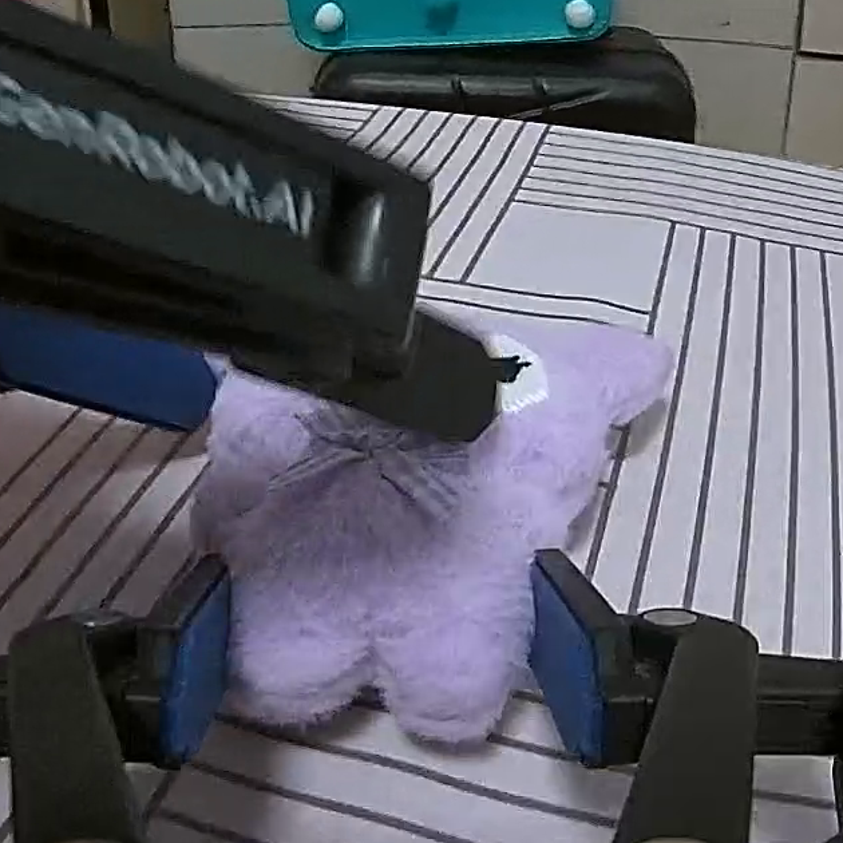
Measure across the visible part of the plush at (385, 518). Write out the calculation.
Actual span ~ 6.2 cm
Endpoints: (195, 495), (566, 541)
Span in pixels = sqrt((566 - 195)**2 + (541 - 495)**2) = 374 px
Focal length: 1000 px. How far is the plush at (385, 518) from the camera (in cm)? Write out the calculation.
Distance = focal length * actual span / span in pixels = 1000 * 6.2 / 374 = 16.6 cm
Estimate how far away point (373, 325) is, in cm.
9.6
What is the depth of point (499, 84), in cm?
85.2
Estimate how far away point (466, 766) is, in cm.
15.3
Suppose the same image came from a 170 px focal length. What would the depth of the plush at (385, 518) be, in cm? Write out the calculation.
Distance = focal length * actual span / span in pixels = 170 * 6.2 / 374 = 2.8 cm
